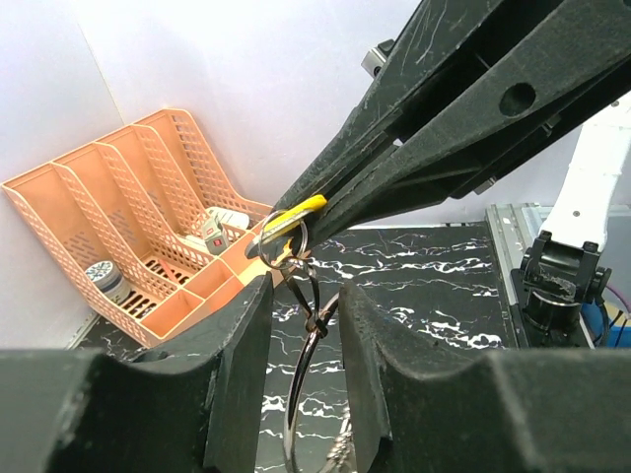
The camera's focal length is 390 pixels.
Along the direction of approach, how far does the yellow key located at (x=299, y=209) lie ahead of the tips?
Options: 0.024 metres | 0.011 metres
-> 0.011 metres
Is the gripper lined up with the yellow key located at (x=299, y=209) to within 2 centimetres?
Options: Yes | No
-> No
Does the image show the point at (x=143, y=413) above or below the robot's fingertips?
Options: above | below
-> below
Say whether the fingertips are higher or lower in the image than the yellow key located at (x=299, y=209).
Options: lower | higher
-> lower
